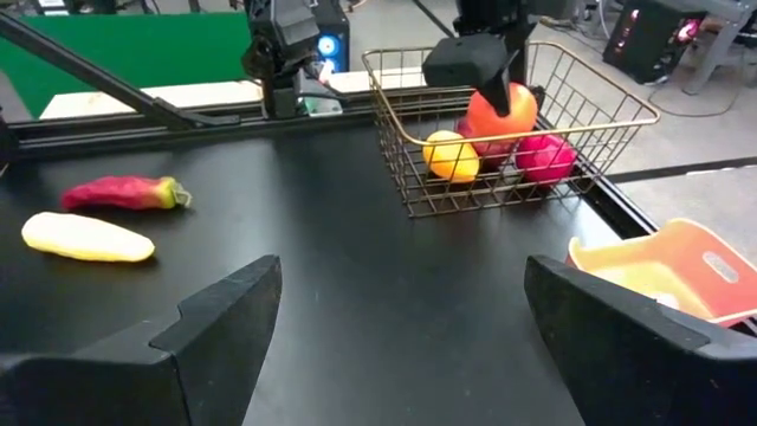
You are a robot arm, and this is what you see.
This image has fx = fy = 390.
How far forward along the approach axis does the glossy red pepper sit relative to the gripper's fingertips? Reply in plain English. 30.0 cm or so.
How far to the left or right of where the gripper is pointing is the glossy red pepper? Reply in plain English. Best guess: 27.3 cm left.
